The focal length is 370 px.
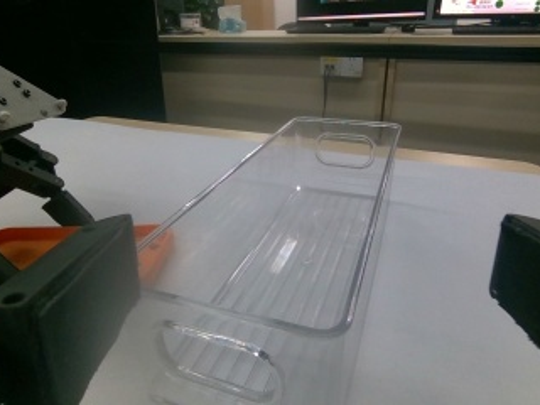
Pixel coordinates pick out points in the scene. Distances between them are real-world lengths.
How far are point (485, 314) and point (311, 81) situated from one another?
145.0cm

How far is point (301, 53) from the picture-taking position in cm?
115.2

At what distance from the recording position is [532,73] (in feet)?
4.142

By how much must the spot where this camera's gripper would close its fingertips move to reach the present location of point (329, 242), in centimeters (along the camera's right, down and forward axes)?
(3.6, 2.5, 17.8)

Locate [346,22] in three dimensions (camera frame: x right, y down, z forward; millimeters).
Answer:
(374, -874, 1765)

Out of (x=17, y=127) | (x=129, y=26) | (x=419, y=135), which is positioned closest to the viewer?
(x=17, y=127)

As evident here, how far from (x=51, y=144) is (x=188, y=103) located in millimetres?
1320

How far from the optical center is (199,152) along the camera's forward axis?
49.2 centimetres

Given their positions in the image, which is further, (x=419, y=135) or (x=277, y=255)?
(x=419, y=135)

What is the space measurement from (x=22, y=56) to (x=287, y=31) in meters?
1.097

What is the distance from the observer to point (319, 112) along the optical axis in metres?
1.593

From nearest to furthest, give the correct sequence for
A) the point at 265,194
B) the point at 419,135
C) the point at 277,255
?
the point at 277,255
the point at 265,194
the point at 419,135

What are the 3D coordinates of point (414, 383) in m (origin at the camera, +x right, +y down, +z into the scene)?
(0.072, 0.090, 0.179)

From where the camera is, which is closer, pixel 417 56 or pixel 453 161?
pixel 453 161

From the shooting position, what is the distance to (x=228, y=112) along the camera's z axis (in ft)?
5.738

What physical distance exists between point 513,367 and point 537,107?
1469mm

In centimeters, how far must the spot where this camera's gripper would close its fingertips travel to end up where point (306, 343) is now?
4.0

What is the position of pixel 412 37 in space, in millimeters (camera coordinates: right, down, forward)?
(466, -537, 1179)

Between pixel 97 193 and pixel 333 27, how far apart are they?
168.6cm

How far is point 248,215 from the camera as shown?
276 millimetres

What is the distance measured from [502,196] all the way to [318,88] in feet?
4.238

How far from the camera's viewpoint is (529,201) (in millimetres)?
337

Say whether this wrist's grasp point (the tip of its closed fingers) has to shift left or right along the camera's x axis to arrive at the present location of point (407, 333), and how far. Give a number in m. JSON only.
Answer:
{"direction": "right", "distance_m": 0.067}

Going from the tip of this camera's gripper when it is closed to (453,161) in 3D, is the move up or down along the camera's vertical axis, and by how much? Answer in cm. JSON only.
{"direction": "up", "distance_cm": 6.2}

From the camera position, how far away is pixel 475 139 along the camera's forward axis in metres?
1.427

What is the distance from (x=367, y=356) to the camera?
19.4 cm

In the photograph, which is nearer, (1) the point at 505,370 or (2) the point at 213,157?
(1) the point at 505,370
